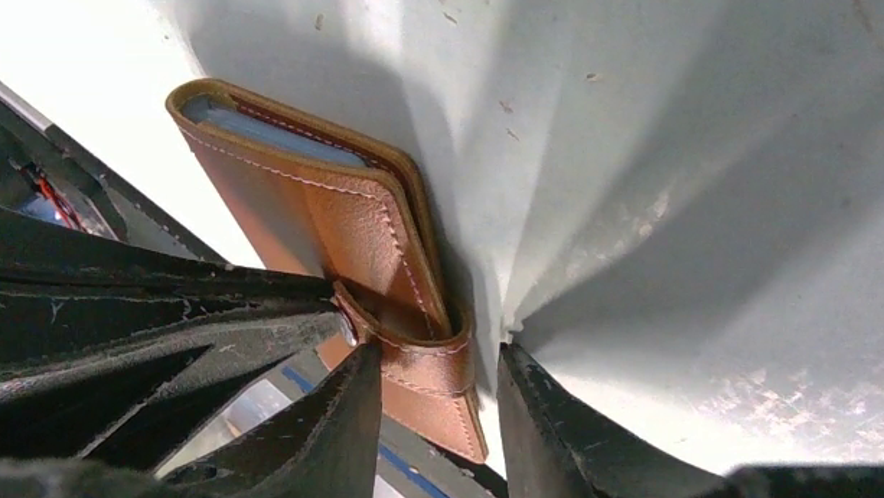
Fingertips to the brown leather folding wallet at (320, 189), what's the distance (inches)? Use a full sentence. The distance separating the brown leather folding wallet at (320, 189) from the fingertips is 2.0 inches.
